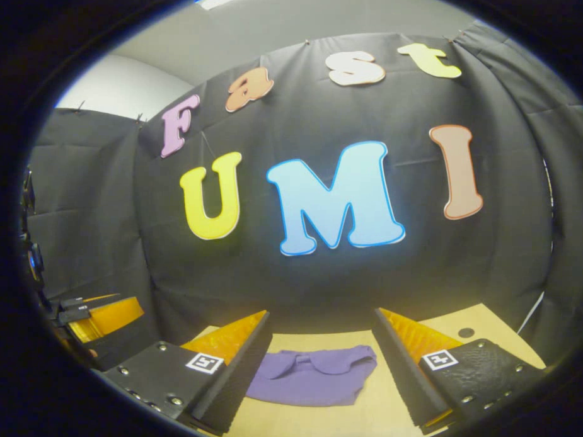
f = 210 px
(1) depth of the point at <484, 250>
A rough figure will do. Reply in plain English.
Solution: The point at <484, 250> sits about 42 cm away.
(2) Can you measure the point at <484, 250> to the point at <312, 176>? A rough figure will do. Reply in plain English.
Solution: About 62 cm, straight-line.
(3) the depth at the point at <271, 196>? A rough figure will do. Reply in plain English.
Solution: 62 cm, roughly.
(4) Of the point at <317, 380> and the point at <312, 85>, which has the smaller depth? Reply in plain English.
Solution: the point at <317, 380>
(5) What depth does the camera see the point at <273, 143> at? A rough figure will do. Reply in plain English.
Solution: The camera is 62 cm from the point at <273, 143>.
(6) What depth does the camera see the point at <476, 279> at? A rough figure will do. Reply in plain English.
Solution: Roughly 43 cm from the viewpoint.
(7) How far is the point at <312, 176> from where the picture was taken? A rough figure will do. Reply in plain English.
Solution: Roughly 56 cm.
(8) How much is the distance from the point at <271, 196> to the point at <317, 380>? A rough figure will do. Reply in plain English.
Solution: I get 62 cm.
